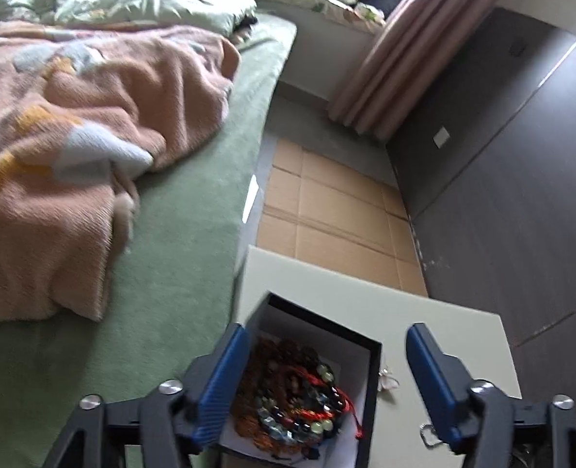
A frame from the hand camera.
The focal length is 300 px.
[request] Along the viewing direction, how far away is the surface at (349,231)? Report lengths in millimeters.
[reply] 1103 millimetres.
[request] Which is closer to the camera if you compare the surface at (114,353) and the surface at (358,183)?
[reply] The surface at (114,353).
[request] Give the range difference of the surface at (243,81) relative to the surface at (221,388). Report lengths in millimeters.
[reply] 469 millimetres.
[request] The surface at (299,31) and the surface at (140,156): which is further from the camera?
[reply] The surface at (299,31).
